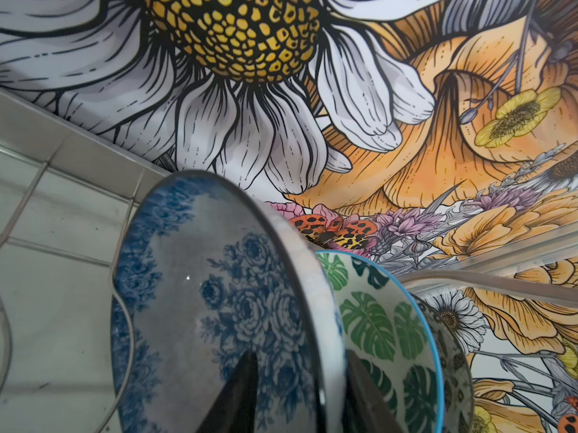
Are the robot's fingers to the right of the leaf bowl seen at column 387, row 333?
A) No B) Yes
A)

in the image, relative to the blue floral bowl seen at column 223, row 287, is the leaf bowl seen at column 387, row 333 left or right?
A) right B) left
A)

